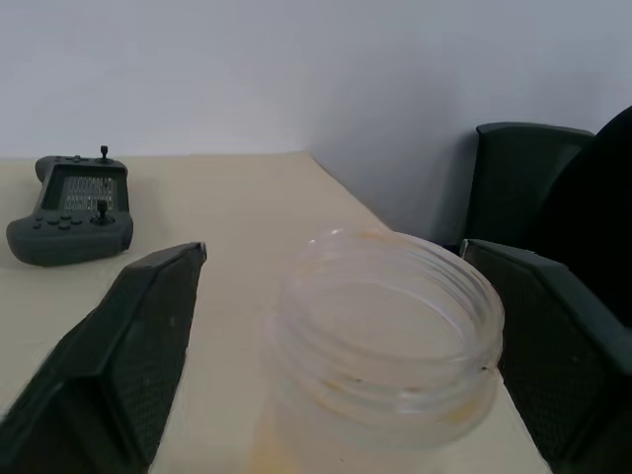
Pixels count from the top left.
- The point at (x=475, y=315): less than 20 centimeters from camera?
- yes
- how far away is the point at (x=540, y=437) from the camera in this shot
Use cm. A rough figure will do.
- The point at (x=540, y=437) sits about 7 centimeters away.
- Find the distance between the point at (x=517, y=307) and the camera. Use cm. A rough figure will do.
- Estimated at 8 centimeters.
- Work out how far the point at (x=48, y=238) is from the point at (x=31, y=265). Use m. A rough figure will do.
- Somewhere around 0.03 meters.
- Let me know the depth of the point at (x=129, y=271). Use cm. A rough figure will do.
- It's about 7 centimeters away.
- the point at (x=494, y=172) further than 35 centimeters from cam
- yes
